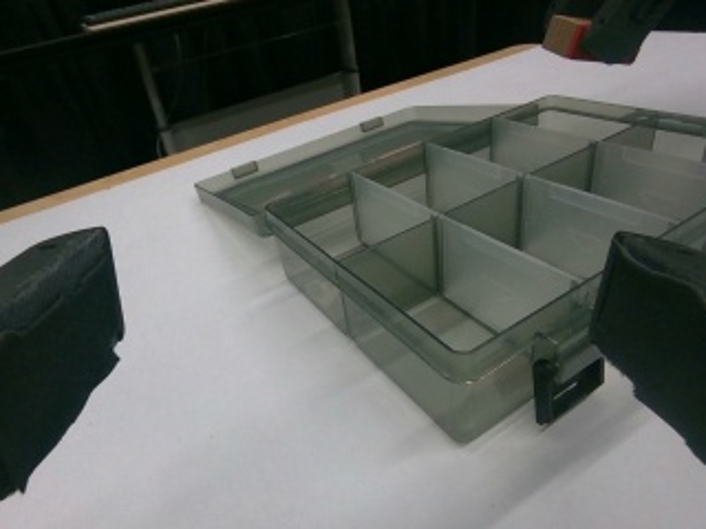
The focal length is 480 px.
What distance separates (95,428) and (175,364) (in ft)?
0.126

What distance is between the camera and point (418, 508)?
0.451 feet

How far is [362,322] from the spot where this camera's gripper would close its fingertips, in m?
0.076

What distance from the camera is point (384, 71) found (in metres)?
1.772

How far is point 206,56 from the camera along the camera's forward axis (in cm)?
153.1

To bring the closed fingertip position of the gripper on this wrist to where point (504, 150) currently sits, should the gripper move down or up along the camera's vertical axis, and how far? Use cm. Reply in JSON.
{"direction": "up", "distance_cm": 6.0}

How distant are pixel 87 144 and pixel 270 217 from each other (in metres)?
1.656

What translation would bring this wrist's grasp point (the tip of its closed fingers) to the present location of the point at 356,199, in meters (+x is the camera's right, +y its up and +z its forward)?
(0.004, 0.028, 0.133)

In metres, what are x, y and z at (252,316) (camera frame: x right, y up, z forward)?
(-0.047, -0.024, 0.221)

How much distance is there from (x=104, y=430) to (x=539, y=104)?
288mm

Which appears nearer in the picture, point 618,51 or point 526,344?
point 526,344

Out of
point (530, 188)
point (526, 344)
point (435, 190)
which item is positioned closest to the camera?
point (526, 344)

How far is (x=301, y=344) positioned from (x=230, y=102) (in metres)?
1.618

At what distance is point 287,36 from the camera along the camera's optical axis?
1540 millimetres

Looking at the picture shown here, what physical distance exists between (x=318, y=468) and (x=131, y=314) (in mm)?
137

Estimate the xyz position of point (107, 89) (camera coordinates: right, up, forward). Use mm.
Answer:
(-818, 584, 1536)

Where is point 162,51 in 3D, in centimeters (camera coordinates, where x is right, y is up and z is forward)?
(-61.7, 68.9, 150.5)

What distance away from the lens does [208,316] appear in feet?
0.740

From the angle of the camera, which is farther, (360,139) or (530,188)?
(360,139)

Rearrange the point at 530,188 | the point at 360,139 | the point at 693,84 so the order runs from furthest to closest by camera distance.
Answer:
the point at 693,84 → the point at 360,139 → the point at 530,188

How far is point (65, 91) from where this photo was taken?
1.478m

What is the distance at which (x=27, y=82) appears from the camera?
1416 mm

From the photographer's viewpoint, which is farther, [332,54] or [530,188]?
[332,54]

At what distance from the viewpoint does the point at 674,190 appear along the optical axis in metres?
0.210

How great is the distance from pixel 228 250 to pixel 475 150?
154mm

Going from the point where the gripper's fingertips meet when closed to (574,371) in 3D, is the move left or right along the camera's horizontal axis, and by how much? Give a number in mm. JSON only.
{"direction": "right", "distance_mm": 67}

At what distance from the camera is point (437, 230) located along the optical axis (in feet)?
0.634
